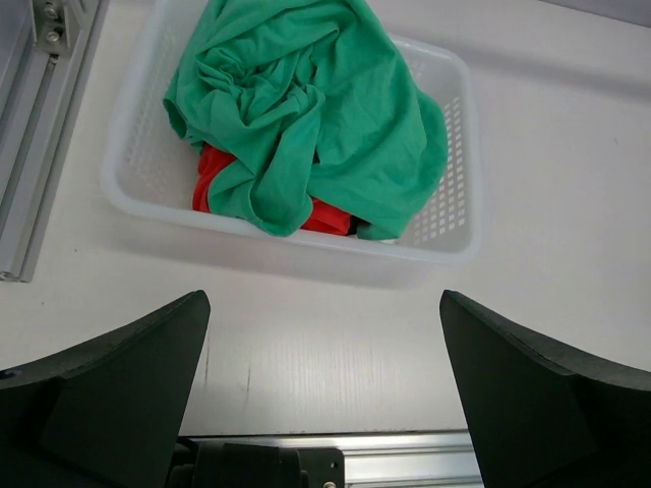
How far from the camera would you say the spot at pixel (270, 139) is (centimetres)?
Approximately 31.5 cm.
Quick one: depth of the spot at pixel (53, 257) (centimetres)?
About 38.7 cm.
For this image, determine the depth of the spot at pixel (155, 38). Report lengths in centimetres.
It's 37.4 cm away.
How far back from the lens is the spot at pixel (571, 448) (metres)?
It's roughly 0.069 m from the lens.
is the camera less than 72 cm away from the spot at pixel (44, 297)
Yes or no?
yes
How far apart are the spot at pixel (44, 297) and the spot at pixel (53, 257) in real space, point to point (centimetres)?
My estimate is 4.0 cm.
